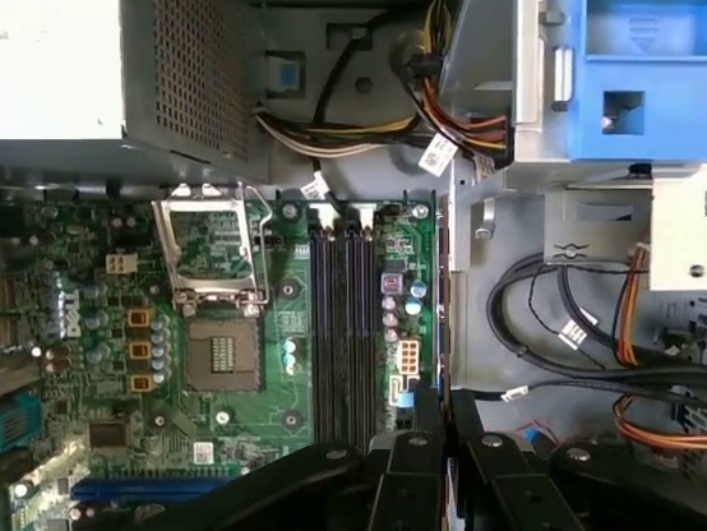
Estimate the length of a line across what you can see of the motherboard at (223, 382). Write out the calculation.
True span ≈ 21.5 cm
Opposite edges: (36, 382), (416, 382)
Apparent span = 416 − 36 = 380 px
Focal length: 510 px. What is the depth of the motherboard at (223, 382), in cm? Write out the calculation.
Distance = focal length × true span / apparent span = 510 × 21.5 / 380 = 28.9 cm
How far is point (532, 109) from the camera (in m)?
0.129
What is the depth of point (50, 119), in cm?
13.4
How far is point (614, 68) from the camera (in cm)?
12.4
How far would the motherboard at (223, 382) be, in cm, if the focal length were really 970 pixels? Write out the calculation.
Distance = focal length × true span / apparent span = 970 × 21.5 / 380 = 54.9 cm
